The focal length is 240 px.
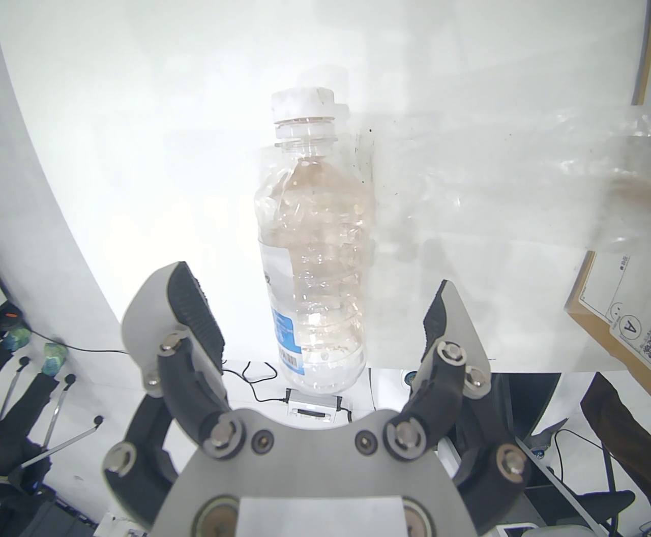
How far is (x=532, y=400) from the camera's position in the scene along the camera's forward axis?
628 millimetres

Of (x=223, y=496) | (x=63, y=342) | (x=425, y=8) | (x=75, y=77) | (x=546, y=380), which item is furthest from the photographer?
(x=63, y=342)

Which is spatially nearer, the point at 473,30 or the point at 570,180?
the point at 473,30

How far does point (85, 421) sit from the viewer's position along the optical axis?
1.61 m

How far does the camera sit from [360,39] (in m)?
0.12

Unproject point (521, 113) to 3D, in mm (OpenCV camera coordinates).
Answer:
(116, -88, 128)

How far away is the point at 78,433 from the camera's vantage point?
169.3 centimetres

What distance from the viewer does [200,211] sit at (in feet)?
0.59

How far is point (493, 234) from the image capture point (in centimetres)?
16.4

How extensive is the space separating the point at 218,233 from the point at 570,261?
0.26 meters

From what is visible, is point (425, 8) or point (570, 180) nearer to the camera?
point (425, 8)

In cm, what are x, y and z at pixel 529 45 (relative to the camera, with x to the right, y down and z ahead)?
(11.1, -11.8, 11.1)

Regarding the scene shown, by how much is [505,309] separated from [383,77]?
0.628 feet

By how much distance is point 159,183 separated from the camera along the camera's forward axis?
172 mm

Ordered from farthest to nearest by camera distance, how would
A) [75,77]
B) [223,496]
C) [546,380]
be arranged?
[546,380] → [75,77] → [223,496]

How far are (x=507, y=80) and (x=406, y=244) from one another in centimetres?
10.8

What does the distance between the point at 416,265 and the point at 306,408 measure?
1207mm

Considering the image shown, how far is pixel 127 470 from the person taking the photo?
59 millimetres

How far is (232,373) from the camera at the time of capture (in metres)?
1.20

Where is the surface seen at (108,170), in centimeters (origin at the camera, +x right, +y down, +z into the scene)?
(-15.4, -7.3, 17.0)

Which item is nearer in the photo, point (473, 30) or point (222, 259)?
point (473, 30)

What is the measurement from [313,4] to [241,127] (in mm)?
73

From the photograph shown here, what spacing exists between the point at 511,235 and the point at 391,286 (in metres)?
0.09
